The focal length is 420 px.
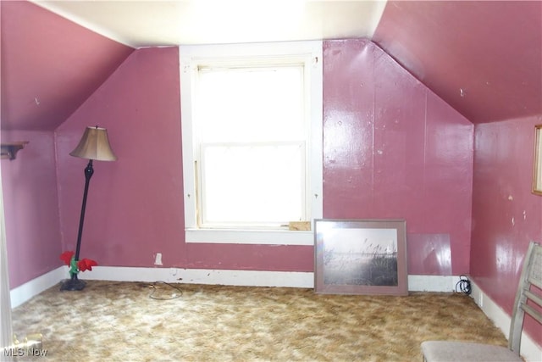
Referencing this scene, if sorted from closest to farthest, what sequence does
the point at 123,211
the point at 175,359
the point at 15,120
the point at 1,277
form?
1. the point at 1,277
2. the point at 175,359
3. the point at 15,120
4. the point at 123,211

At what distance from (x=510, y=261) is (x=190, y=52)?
9.27 feet

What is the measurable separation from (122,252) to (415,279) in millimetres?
2578

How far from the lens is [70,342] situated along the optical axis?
8.94 ft

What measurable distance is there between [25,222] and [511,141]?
360 centimetres

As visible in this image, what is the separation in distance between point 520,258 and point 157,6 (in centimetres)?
258

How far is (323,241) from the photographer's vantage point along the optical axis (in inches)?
141

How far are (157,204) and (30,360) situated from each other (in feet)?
5.22

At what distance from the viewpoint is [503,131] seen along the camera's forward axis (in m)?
2.72

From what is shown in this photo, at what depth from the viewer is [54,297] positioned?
3.46 m

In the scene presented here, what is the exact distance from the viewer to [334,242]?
355 cm

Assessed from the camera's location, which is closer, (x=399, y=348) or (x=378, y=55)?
(x=399, y=348)

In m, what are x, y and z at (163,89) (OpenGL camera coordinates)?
(-0.93, 0.78, -3.64)

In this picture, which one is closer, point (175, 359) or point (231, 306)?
point (175, 359)

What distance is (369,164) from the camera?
3500mm

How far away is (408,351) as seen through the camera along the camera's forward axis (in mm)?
2551

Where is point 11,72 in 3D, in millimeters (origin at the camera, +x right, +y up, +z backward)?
(-1591, 665, -2602)

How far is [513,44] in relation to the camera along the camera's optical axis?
1.73m

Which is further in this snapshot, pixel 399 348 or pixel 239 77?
pixel 239 77

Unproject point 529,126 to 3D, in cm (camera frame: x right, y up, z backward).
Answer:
(142, 30, -233)

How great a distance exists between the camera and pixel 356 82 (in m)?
3.44

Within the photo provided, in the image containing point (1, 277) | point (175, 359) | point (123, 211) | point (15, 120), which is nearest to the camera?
point (1, 277)

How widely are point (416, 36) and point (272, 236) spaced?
1960mm
